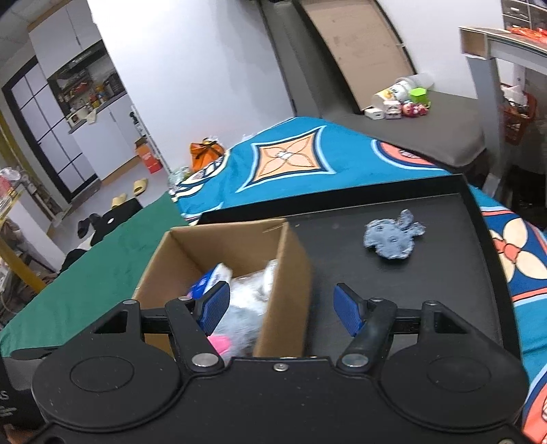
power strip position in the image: power strip not found
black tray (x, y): <427, 283>
